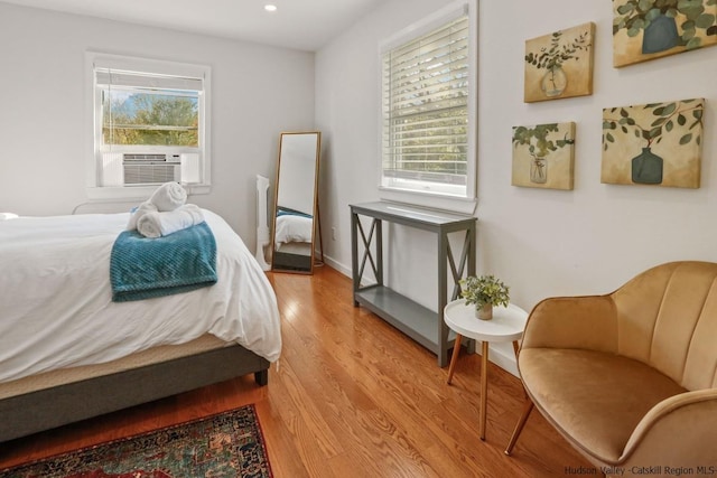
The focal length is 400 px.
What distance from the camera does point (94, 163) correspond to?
3820mm

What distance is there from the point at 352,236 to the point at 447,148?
3.52 feet

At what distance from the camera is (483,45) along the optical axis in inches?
91.9

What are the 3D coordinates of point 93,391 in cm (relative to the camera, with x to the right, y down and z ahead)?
(-111, 64, 168)

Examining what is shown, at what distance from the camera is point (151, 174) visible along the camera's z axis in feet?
13.5

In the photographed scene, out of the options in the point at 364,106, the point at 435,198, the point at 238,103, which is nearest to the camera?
the point at 435,198

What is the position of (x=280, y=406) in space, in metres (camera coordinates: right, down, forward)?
(-0.38, 0.82, 1.95)

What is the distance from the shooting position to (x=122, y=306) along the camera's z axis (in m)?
1.70

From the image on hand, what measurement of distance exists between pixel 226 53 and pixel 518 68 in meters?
3.27

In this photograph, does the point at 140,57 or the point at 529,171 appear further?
the point at 140,57

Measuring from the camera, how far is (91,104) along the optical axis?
12.3 ft

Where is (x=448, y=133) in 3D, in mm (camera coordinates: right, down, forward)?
(617, -720, 2740)

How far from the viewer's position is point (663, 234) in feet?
5.20

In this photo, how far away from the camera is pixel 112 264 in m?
1.71

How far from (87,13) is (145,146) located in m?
1.20

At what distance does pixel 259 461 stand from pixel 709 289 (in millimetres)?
1724

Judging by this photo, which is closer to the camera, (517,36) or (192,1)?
(517,36)

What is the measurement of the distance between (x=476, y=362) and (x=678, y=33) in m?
1.82

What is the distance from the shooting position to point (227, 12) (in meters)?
3.53

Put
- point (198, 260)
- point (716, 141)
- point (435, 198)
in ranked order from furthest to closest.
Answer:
point (435, 198), point (198, 260), point (716, 141)

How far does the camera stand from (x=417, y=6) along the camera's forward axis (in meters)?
2.89

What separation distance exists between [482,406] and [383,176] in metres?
2.16

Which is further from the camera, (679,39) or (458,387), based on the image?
(458,387)
